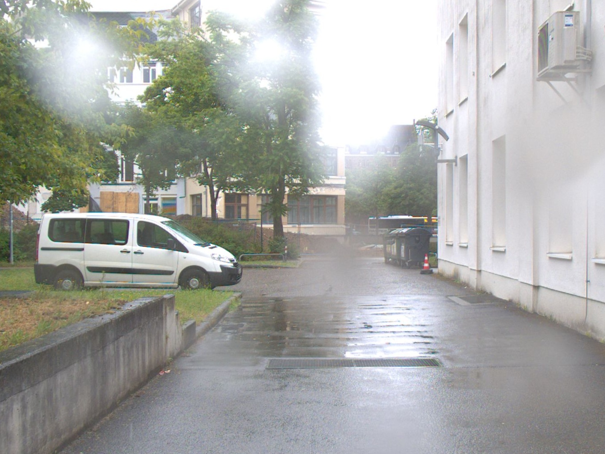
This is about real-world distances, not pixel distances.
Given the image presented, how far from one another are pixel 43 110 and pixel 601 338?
7.70m

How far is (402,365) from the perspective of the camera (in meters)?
8.58

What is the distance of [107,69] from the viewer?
26.0 ft

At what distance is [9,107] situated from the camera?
819 cm

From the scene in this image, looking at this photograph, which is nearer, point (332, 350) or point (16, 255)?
point (332, 350)

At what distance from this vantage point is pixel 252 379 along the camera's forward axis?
778 centimetres

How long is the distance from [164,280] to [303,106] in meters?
16.2

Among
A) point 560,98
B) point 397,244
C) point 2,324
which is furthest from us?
point 397,244

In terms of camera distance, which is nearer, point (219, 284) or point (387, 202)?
point (219, 284)

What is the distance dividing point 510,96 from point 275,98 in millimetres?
18200

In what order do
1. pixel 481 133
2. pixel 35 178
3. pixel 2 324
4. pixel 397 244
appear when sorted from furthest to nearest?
pixel 397 244
pixel 481 133
pixel 35 178
pixel 2 324

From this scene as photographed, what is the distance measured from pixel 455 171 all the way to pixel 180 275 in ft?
27.1

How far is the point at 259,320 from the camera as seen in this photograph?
42.5 ft

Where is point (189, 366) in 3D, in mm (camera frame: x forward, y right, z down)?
(8467, -1318, 1549)

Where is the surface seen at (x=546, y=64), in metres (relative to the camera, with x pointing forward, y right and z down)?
(10.46, 3.57, -2.26)

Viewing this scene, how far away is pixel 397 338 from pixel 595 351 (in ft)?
9.08

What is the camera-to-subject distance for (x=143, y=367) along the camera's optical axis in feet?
23.9

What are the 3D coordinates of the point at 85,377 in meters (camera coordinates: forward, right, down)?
(5.53, -1.64, 1.08)

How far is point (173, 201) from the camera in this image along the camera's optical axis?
2629 inches

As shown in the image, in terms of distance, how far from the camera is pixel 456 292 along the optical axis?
16805mm

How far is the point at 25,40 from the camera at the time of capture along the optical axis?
8800mm

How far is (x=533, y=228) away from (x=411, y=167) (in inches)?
2658

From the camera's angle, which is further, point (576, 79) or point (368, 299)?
point (368, 299)
